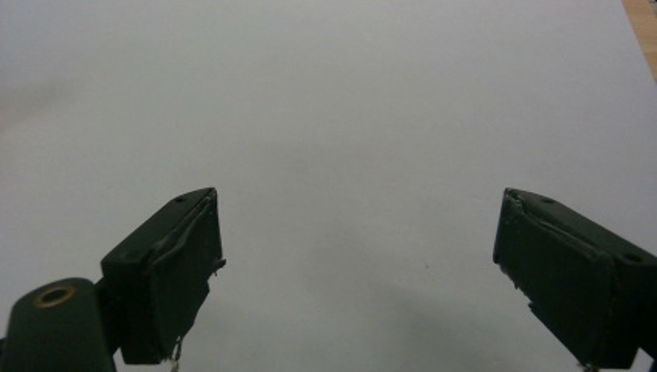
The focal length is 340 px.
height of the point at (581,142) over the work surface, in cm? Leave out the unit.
0.0

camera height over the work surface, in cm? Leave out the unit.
13.1

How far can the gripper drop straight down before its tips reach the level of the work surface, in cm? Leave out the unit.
3.6

